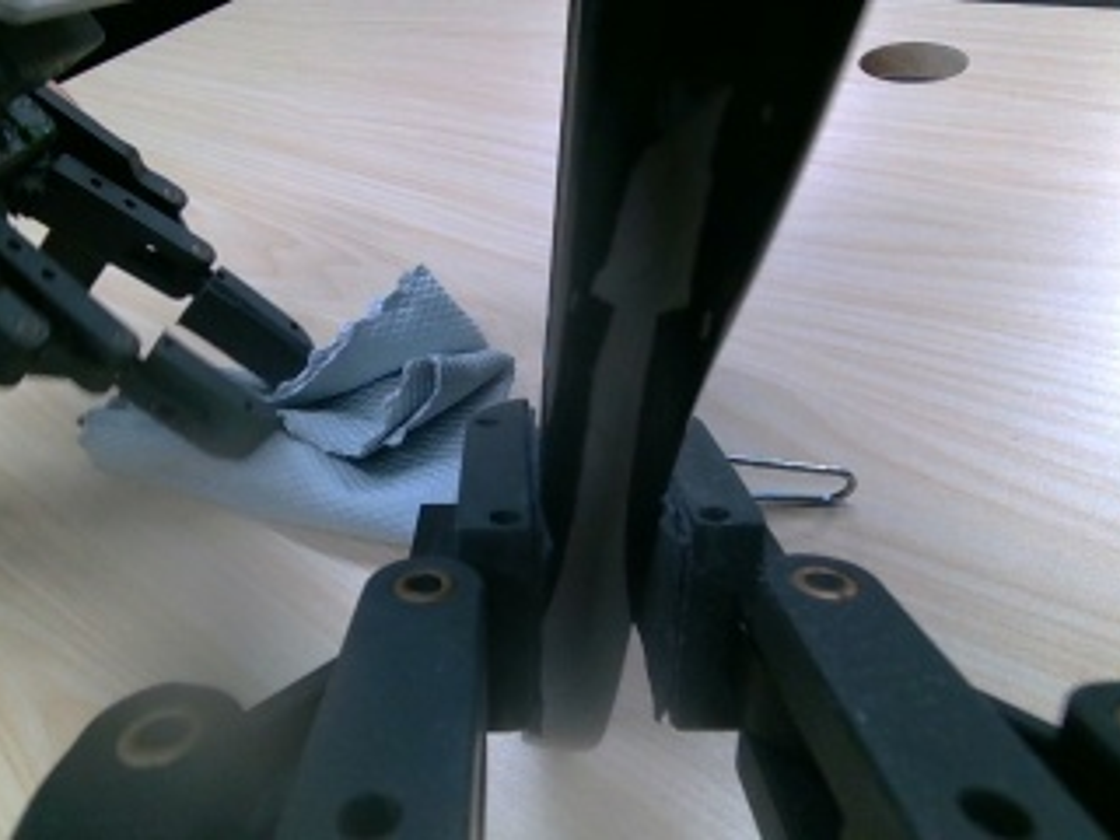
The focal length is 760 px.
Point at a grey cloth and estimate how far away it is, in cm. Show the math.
Position in the image: (383, 393)
Edges: (201, 496), (512, 361)
Size in pixels = sqrt((512 - 201)**2 + (496 - 361)**2) = 339 px
Physical size ~ 10.9 cm
Distance from the camera = focal length * physical size / size in pixels = 760 * 10.9 / 339 = 24.4 cm
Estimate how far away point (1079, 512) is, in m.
0.20
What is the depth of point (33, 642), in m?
0.22
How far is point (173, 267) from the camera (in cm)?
23.3
